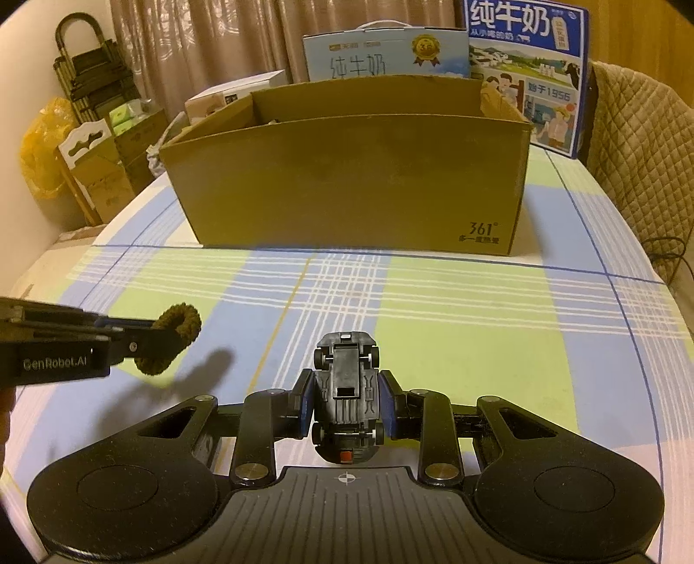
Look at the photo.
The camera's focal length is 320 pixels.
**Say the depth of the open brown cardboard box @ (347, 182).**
26 centimeters

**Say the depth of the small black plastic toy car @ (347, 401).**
13 centimeters

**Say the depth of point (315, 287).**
28 centimeters

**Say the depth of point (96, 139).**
105 centimeters

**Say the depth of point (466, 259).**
28 centimeters

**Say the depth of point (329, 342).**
15 centimeters

